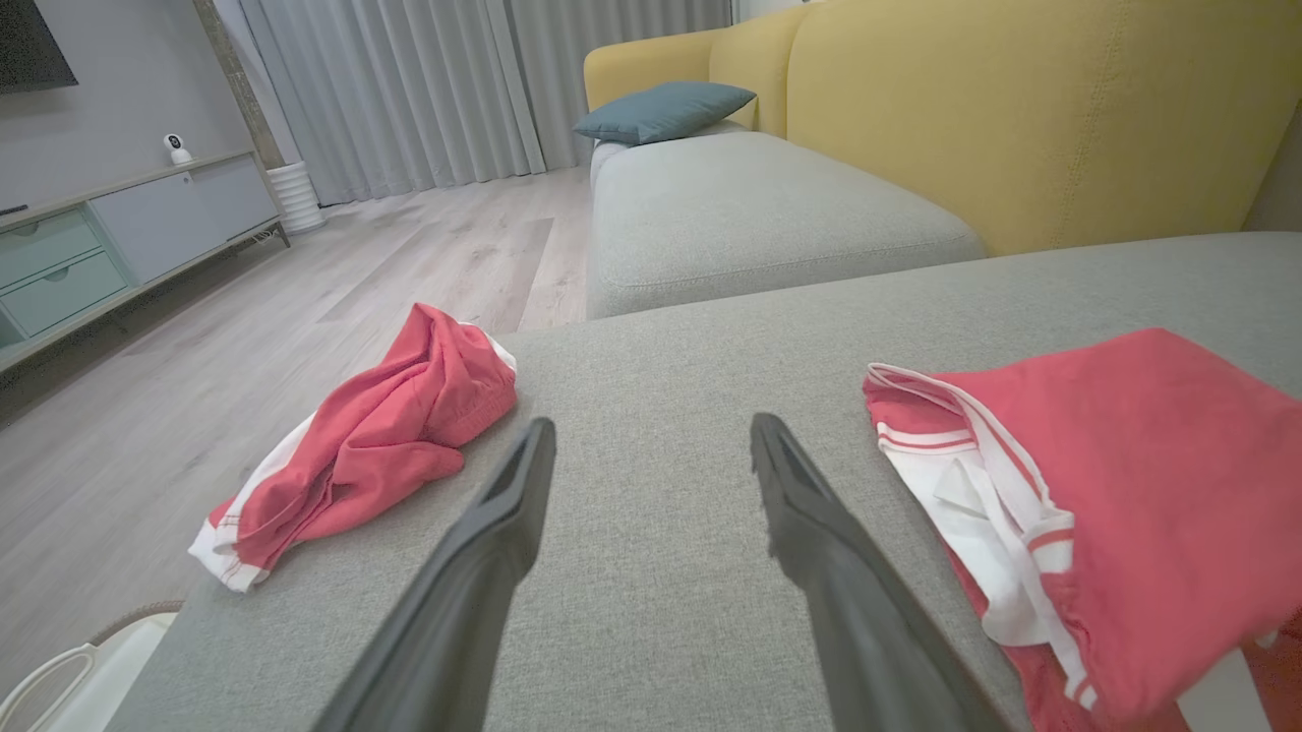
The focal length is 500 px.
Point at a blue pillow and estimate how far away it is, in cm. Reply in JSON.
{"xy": [657, 115], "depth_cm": 159.6}
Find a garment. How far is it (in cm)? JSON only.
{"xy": [391, 425], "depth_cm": 28.9}
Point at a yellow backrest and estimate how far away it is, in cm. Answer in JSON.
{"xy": [1078, 118], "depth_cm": 56.2}
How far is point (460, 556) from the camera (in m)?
0.069
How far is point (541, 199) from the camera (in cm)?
279.2
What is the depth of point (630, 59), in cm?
255.0
